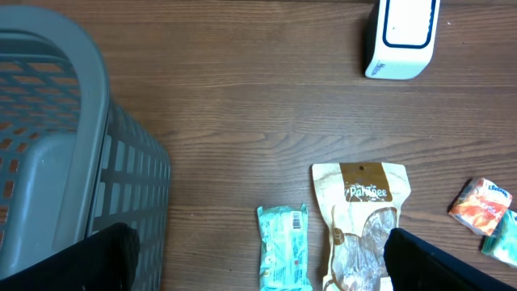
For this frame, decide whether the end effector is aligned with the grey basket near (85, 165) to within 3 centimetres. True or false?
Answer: false
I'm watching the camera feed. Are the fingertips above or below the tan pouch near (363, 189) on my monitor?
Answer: below
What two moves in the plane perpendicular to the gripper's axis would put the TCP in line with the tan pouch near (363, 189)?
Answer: right 15.5 centimetres, down 15.7 centimetres
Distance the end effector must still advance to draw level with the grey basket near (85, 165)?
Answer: ~4.3 centimetres
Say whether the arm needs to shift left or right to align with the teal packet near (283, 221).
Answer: right
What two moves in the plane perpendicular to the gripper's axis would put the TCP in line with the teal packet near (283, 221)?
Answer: right 3.5 centimetres, down 20.2 centimetres
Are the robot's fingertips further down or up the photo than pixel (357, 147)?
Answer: down
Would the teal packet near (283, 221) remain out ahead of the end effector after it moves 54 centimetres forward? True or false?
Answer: false
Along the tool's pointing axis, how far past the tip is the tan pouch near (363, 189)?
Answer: ~25.2 centimetres
